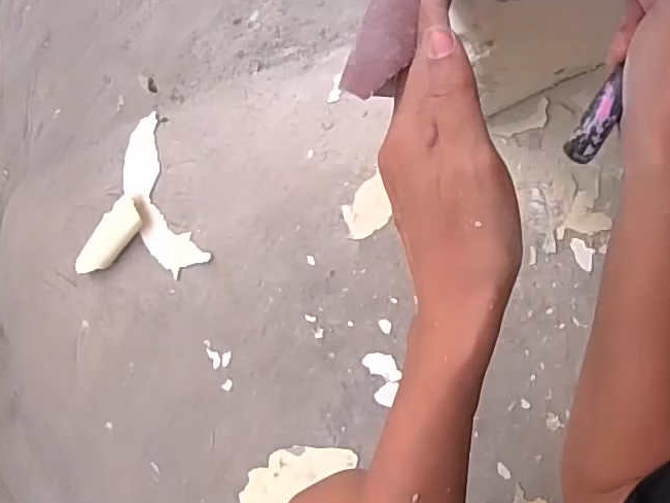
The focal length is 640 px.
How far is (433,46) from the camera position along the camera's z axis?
0.237 meters

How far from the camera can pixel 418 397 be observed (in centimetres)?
25.3

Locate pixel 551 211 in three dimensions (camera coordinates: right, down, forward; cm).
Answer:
(21.0, -3.8, 59.0)

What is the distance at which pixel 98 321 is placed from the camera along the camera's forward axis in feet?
2.363

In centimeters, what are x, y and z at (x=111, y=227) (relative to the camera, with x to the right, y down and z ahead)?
(-26.2, -2.5, 70.6)

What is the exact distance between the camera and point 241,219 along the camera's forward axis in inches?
26.60

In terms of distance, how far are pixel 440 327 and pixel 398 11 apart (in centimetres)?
14.6

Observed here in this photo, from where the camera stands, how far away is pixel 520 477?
23.33 inches

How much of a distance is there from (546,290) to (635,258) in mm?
321

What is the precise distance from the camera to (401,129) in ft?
0.847

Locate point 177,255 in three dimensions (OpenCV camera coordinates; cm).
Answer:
(-17.7, 0.6, 69.5)

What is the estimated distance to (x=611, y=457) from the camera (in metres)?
0.306

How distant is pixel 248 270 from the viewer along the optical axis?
67.0cm

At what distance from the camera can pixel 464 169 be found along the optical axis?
0.228 meters
